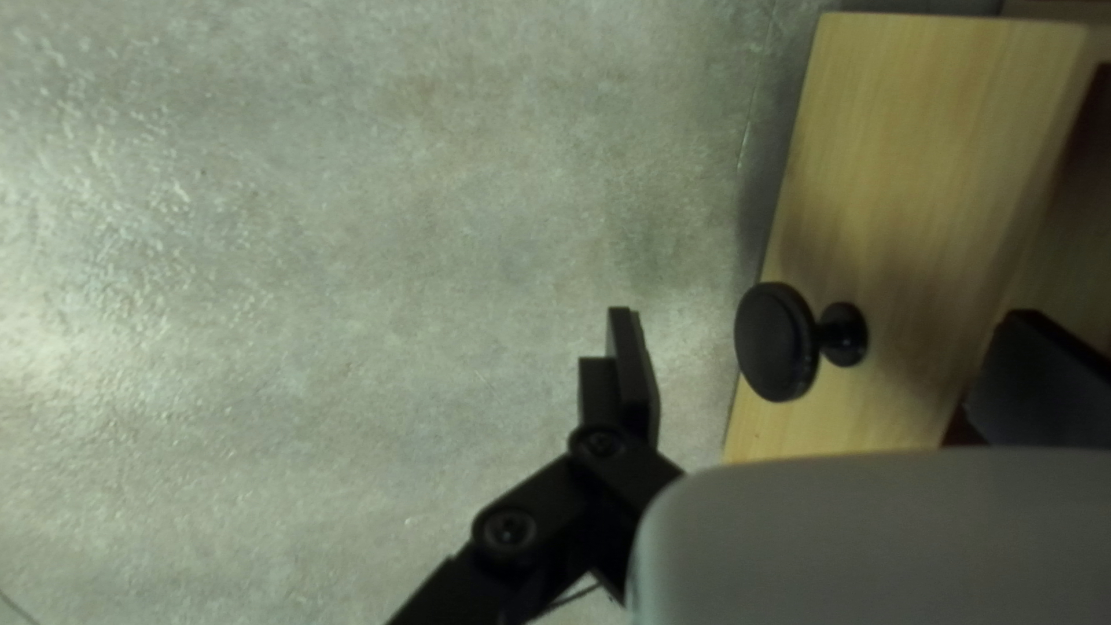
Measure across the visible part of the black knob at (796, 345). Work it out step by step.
Real size ≈ 2.5 cm
Edges: (780, 401), (808, 307)
Size in pixels = sqrt((808 - 780)^2 + (401 - 307)^2) = 98 px
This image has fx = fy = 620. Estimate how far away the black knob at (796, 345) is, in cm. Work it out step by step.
Depth = focal length * real size / size in pixels = 620 * 2.5 / 98 = 15.8 cm
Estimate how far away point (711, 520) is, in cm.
7.4
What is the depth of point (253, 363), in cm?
16.8
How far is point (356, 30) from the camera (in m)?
0.141
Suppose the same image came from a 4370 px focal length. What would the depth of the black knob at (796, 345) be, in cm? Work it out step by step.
Depth = focal length * real size / size in pixels = 4370 * 2.5 / 98 = 111.5 cm
